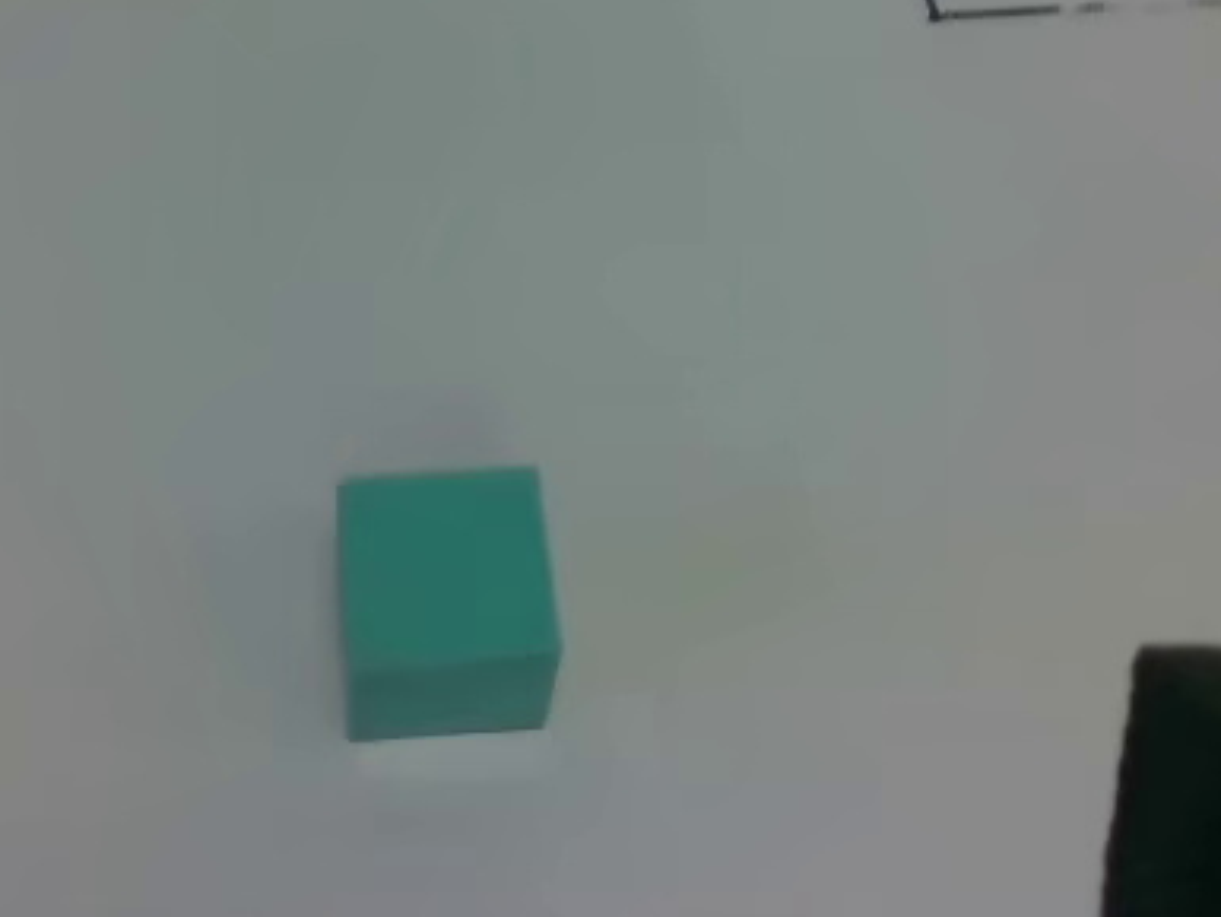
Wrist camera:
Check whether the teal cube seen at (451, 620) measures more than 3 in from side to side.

no

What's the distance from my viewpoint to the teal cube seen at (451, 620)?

Its depth is about 13.8 in.

